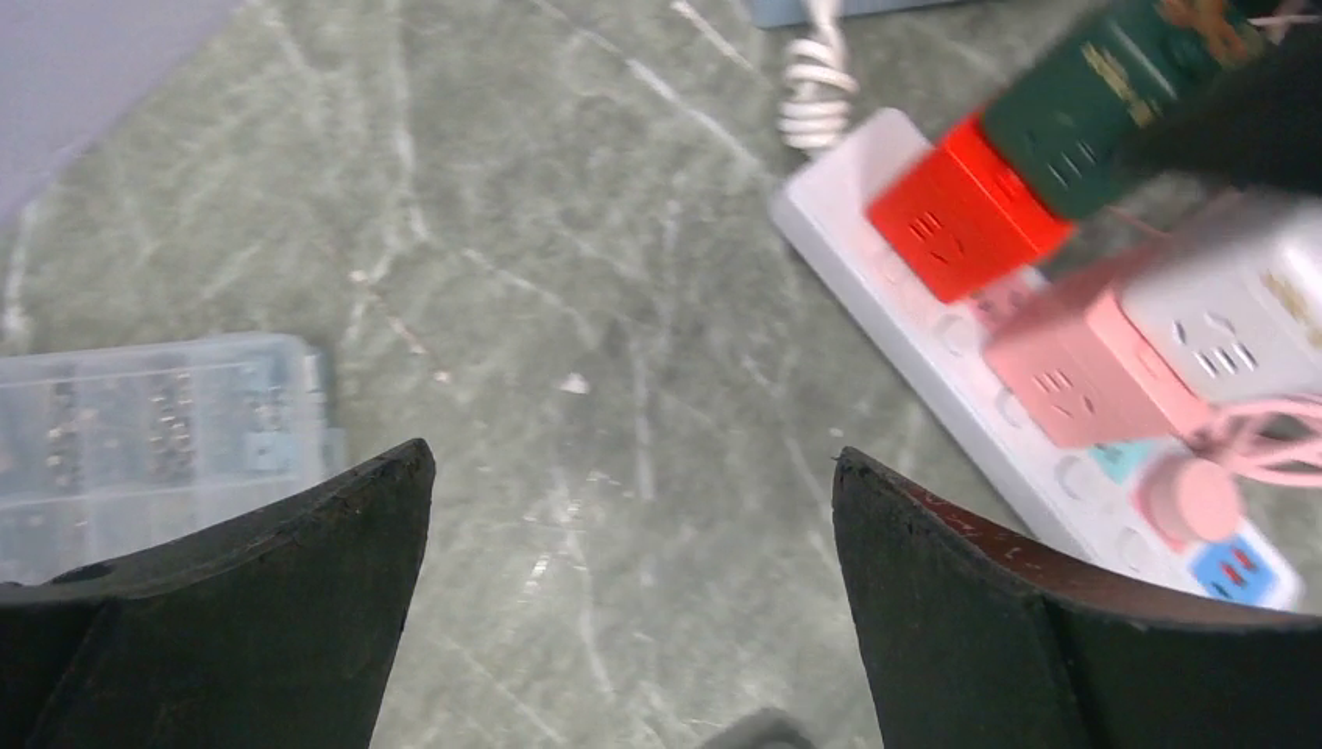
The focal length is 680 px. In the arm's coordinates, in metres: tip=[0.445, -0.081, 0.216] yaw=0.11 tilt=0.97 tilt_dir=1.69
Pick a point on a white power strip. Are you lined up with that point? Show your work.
White power strip: at (1067, 487)
Going straight down, the gripper lands at: (655, 445)
Gap right in the image ≈ 0.185 m
Gap up in the image ≈ -0.016 m
Image right, in the arm's axes = (cos(yaw), sin(yaw)) = (cos(0.11), sin(0.11)) = (0.994, 0.110)
Image up, in the arm's axes = (-sin(yaw), cos(yaw)) = (-0.110, 0.994)
Move = gap right × image right + gap up × image up = 0.185 × (0.994, 0.110) + (-0.016) × (-0.110, 0.994) = (0.186, 0.004) m
New position = tip + move = (0.445, -0.081) + (0.186, 0.004) = (0.631, -0.077) m
Length of the move = √(0.186² + 0.004²) = 0.186 m
Lined up (within 0.02 m)? 0.186 ≥ 0.02, so no
